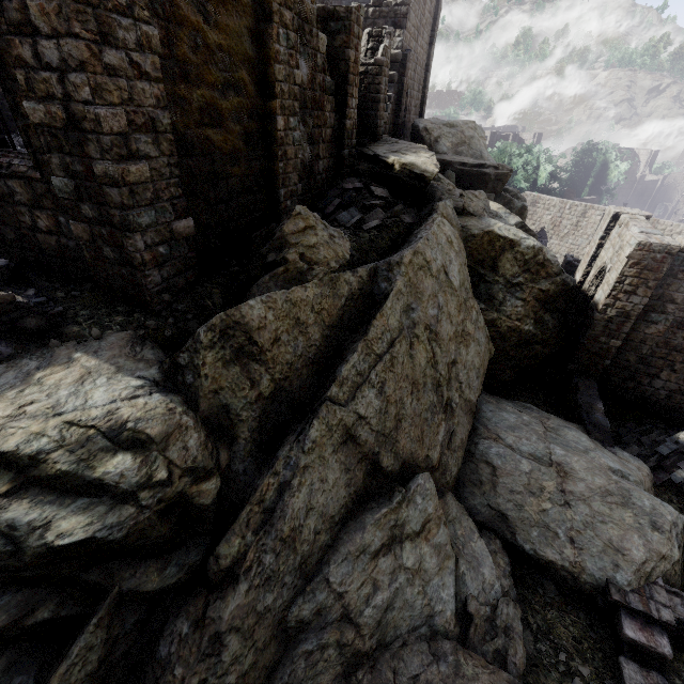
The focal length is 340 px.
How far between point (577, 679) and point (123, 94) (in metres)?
13.6

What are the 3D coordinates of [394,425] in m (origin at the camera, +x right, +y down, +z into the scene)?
(1.20, 1.90, 7.75)

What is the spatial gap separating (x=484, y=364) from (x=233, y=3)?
38.9 ft

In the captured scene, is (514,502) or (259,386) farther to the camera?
(514,502)

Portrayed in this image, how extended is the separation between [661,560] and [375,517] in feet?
25.5

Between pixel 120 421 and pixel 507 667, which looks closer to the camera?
pixel 120 421

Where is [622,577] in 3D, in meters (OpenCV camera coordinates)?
(6.75, 5.67, 8.23)

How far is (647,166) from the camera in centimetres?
7231

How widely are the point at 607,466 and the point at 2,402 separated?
14.1 meters

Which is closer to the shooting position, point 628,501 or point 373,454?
point 373,454

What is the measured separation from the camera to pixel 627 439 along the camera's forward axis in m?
13.6

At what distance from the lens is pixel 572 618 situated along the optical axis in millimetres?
8281

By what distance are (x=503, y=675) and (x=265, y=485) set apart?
18.7 ft

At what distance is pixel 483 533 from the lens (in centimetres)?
912

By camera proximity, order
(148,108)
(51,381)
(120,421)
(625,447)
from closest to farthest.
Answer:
(120,421) < (51,381) < (148,108) < (625,447)

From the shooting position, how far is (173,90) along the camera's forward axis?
5.78 m

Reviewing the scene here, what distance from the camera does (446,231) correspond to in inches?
430

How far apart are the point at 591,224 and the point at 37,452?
3970cm

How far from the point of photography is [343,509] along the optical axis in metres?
6.41

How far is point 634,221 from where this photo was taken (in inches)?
572

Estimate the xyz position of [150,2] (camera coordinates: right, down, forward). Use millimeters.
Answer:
(-2846, -5035, 5074)

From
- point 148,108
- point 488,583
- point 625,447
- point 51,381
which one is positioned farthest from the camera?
point 625,447

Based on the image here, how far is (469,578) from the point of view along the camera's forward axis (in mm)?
7691
